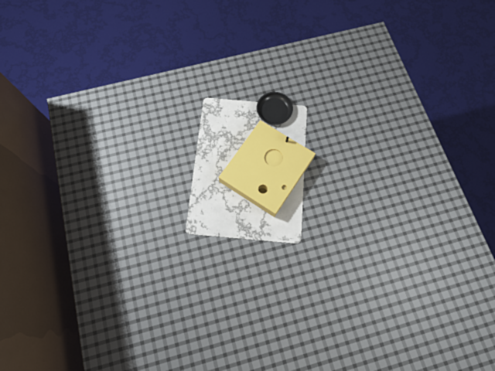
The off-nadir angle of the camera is 18°.
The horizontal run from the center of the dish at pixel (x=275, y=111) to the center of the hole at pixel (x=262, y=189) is 21.2 cm.
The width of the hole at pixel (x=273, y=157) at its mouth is 4.2 cm.
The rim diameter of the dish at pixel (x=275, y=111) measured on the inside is 8.1 cm.
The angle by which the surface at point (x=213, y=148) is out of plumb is 90°.
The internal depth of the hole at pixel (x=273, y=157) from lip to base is 0.4 cm.
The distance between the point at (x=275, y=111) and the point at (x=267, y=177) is 18.2 cm.
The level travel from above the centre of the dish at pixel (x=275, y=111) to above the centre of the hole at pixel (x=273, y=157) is 13.6 cm.
